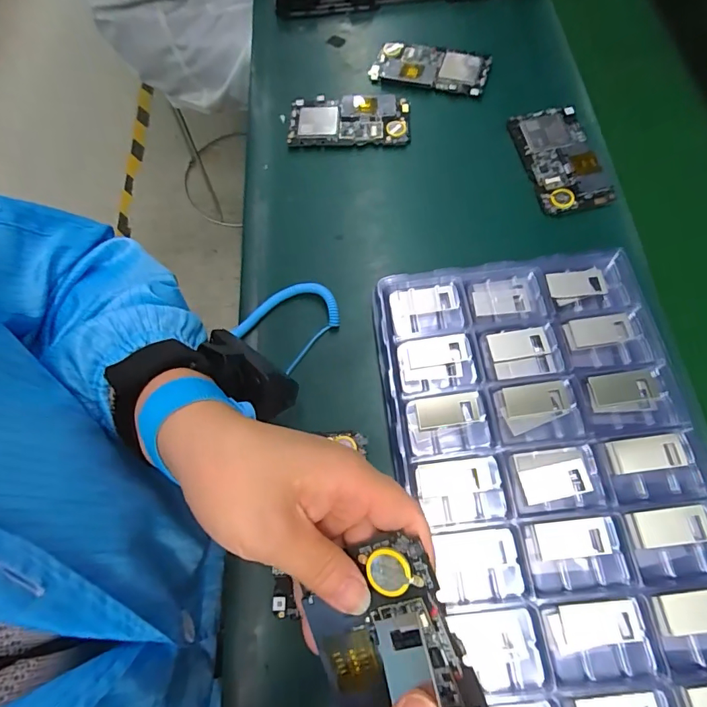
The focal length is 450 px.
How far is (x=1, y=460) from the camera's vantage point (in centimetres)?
18.9

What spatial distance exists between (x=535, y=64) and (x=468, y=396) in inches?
15.56

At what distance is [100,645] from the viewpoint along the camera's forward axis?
21.1 cm

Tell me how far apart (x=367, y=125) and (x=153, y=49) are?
1.862 feet

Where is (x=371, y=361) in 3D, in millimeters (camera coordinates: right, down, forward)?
(15, 7, 388)

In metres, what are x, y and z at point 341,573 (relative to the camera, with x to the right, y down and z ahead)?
(-0.005, 0.095, 0.196)

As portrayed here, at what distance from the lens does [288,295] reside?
40.1 cm

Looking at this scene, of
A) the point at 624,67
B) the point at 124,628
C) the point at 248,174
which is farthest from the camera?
the point at 624,67

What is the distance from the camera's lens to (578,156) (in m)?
0.435

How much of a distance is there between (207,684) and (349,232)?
0.384 metres

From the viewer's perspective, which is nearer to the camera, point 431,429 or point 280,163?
point 431,429

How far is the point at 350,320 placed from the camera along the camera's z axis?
0.397 m

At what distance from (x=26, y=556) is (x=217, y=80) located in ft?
2.864

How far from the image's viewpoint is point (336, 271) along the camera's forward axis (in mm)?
416

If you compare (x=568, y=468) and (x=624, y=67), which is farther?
(x=624, y=67)

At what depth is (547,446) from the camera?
31.4 centimetres

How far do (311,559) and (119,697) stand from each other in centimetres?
11.7

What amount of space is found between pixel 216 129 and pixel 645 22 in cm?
110.6

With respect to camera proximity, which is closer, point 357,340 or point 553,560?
point 553,560

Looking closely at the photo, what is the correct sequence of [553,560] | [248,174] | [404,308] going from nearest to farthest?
[553,560] → [404,308] → [248,174]

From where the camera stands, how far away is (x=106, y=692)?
0.200m

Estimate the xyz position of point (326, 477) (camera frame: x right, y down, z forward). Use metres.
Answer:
(-0.012, 0.053, 0.193)

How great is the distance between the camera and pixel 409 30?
54.0cm
